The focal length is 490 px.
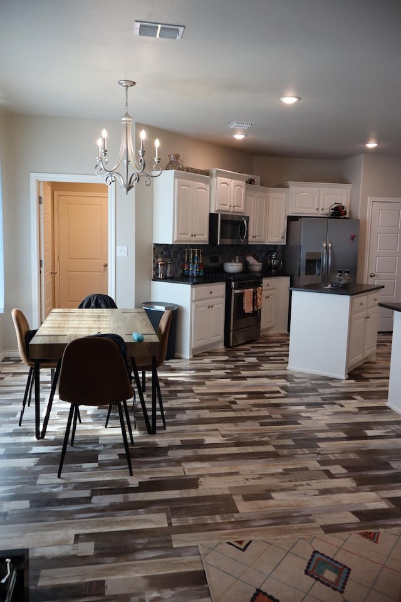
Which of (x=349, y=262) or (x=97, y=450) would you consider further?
(x=349, y=262)

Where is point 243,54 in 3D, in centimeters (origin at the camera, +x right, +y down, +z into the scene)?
(30, -170, 341)

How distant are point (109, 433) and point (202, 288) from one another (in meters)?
2.54

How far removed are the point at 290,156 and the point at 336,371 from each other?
156 inches

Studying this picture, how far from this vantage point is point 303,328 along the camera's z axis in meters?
5.24

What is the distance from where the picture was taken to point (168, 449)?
10.8 feet

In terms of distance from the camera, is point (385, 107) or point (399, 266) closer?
point (385, 107)

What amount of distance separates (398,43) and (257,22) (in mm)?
951

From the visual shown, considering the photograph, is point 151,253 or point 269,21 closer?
point 269,21

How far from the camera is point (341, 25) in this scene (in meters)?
2.86

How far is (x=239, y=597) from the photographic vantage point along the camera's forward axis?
1.98m

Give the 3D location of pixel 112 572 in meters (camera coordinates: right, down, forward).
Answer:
(-0.37, 1.15, 2.09)

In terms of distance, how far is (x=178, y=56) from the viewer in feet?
11.3

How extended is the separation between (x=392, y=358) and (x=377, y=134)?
9.84ft

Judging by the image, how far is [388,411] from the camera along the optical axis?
4.16 meters

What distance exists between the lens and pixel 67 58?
11.8ft

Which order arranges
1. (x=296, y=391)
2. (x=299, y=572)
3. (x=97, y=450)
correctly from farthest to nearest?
(x=296, y=391) > (x=97, y=450) > (x=299, y=572)

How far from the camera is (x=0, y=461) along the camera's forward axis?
3057 mm

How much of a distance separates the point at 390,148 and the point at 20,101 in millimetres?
4829

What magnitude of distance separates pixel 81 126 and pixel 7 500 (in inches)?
163

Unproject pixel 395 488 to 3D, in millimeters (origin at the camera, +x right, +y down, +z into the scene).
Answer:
(1143, 1095, 2879)

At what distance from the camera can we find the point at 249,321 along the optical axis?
661 cm

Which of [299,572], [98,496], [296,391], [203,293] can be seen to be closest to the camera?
[299,572]
